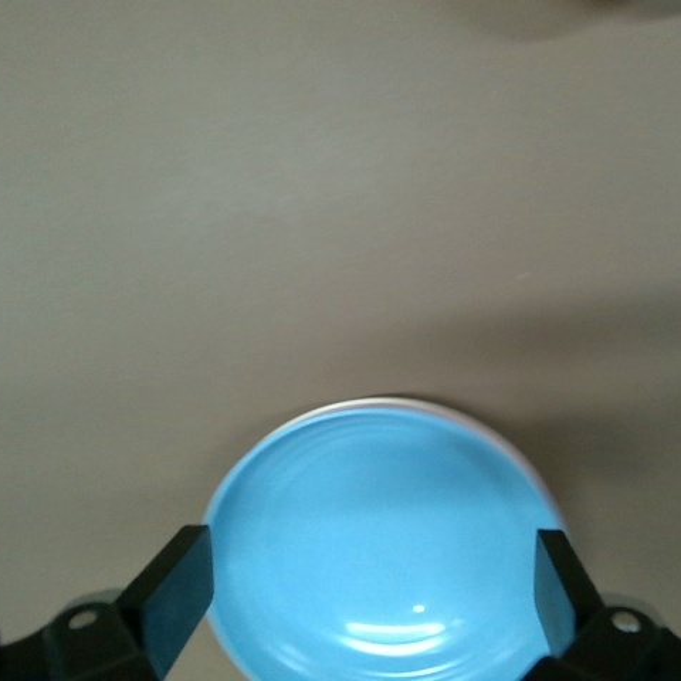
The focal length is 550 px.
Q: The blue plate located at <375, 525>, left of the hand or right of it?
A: Hmm, left.
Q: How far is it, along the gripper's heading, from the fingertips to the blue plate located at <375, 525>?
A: 14.7 cm forward.
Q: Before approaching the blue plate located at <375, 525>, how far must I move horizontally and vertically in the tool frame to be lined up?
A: It's 1.1 cm left and 6.3 cm down.
